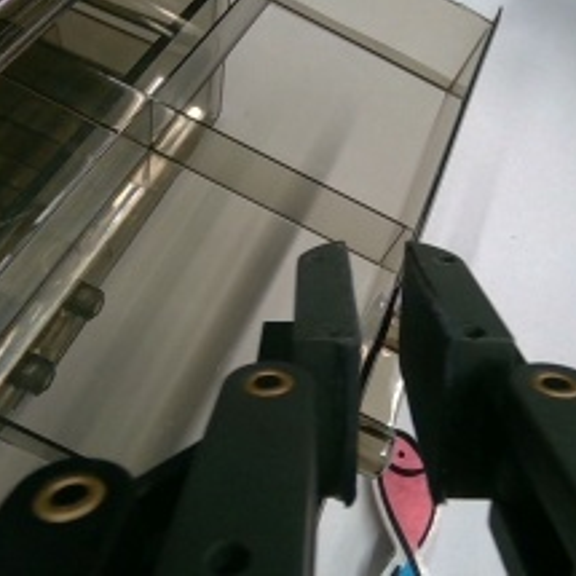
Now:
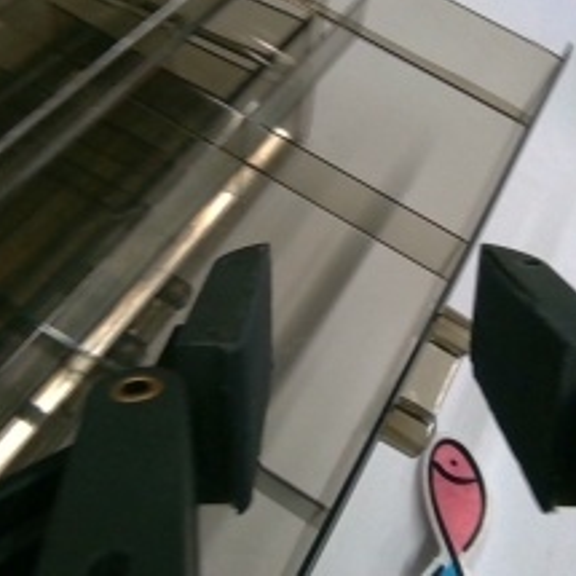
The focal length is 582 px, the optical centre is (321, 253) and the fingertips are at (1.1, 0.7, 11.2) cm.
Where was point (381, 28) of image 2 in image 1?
out of view
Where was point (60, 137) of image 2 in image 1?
out of view
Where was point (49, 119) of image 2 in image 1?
out of view
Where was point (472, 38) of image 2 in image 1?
[395, 1]
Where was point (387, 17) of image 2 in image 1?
out of view
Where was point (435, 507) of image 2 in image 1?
[386, 504]
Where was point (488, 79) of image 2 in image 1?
[414, 46]
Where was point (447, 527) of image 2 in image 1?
[400, 523]
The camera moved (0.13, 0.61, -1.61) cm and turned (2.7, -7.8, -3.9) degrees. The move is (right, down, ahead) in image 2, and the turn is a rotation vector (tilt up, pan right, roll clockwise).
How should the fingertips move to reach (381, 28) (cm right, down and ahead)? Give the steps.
Match in image 1: out of view, so can't triangulate
Estimated depth ≈ 19.9 cm
Right of the camera = (x - centre x) × depth / focal length = (381 - 321) × 19.9 / 582 = 2.1 cm
Down from the camera = (y - centre y) × depth / focal length = (28 - 253) × 19.9 / 582 = -7.7 cm
From the fingertips = (right, down, depth) - fingertips = (2.1, -7.7, 19.9) - (1.1, 0.7, 11.2) = (1.0, -8.4, 8.7) cm
If I closed now, would that point be between the fingertips? no
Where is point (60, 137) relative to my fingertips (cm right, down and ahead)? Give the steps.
Match in image 1: out of view, so can't triangulate
Estimated depth ≈ 10.2 cm
Right of the camera = (x - centre x) × depth / focal length = (60 - 321) × 10.2 / 582 = -4.6 cm
Down from the camera = (y - centre y) × depth / focal length = (137 - 253) × 10.2 / 582 = -2.0 cm
From the fingertips = (right, down, depth) - fingertips = (-4.6, -2.0, 10.2) - (1.1, 0.7, 11.2) = (-5.7, -2.7, -1.0) cm
If I closed now, would that point be between the fingertips? no
